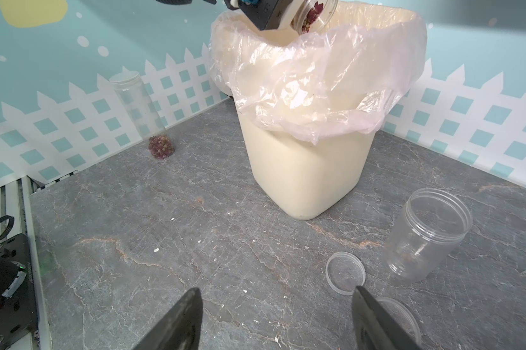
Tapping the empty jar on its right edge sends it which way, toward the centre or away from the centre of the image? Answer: Toward the centre.
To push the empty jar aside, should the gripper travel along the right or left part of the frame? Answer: Right.
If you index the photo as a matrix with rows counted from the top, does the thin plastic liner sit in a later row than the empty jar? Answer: No.
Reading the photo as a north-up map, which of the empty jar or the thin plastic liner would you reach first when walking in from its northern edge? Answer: The thin plastic liner.
